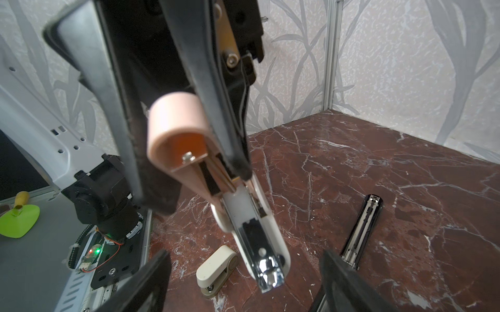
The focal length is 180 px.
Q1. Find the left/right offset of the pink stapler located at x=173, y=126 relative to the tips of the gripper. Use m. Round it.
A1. left: 0.02m

